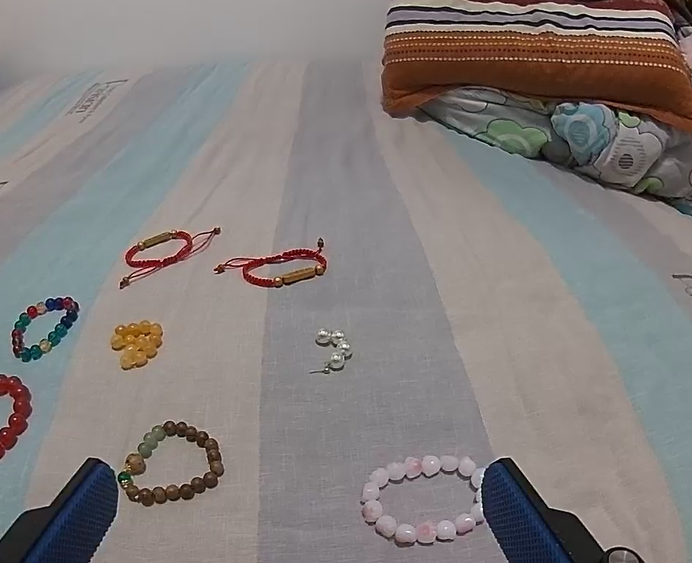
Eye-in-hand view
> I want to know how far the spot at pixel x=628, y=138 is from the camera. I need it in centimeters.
Depth: 66.6 centimetres.
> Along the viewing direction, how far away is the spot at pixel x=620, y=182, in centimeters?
Its depth is about 72.4 centimetres.
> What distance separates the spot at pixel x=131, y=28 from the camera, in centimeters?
Roughly 106.9 centimetres from the viewpoint.
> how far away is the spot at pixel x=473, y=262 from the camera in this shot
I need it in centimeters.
It's about 44.4 centimetres away.
